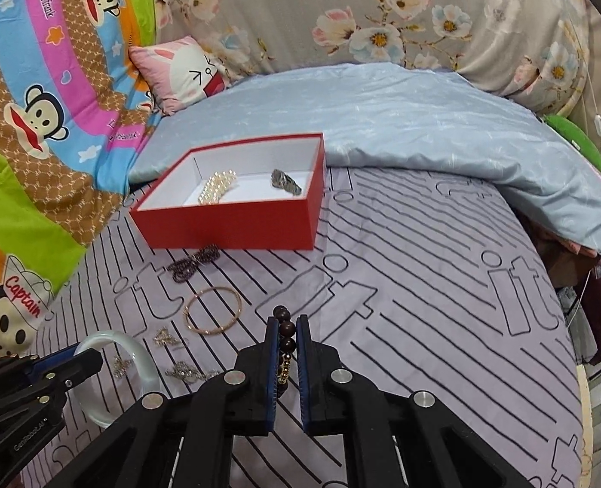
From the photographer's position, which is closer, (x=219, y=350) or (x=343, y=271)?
(x=219, y=350)

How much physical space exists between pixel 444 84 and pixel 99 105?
3.763 ft

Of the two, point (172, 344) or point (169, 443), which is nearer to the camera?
point (169, 443)

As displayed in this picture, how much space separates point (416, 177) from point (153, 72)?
0.957m

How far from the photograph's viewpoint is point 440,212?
0.989 feet

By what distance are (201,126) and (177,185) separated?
0.964ft

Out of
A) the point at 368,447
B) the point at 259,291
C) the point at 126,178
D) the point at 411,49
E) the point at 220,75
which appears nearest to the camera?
the point at 368,447

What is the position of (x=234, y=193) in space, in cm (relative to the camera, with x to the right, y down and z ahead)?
(-9.9, -7.8, 39.4)

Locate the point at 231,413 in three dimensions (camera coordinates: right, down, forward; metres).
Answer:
(-0.018, 0.045, 0.059)

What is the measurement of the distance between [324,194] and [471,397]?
298 mm

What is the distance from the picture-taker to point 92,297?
10.71 inches

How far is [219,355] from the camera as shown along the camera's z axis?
20.9cm

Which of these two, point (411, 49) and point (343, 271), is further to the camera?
point (411, 49)

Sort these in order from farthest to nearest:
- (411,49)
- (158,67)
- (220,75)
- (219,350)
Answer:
(220,75) → (411,49) → (158,67) → (219,350)

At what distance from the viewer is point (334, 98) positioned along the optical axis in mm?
635

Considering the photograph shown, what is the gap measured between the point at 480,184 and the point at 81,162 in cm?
79.3

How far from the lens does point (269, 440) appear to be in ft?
0.499

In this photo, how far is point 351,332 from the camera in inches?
8.25

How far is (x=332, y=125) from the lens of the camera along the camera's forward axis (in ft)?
1.536

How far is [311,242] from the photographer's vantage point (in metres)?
0.276

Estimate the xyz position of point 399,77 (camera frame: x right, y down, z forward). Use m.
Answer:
(0.362, -0.608, 0.784)

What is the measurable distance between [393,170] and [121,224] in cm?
46.3

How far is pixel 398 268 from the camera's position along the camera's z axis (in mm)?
250
